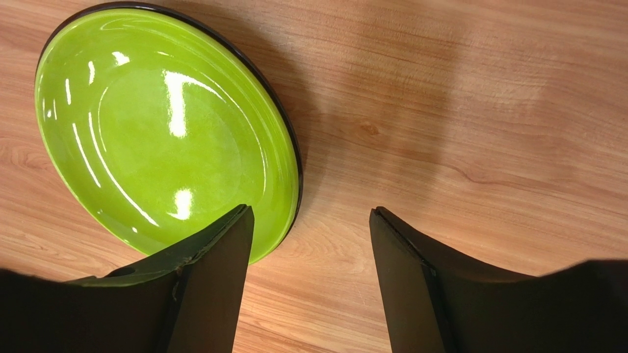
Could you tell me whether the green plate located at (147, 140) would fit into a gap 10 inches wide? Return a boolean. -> true
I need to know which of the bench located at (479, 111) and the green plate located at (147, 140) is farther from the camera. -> the green plate
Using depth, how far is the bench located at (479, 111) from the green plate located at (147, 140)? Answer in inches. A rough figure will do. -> 7 inches
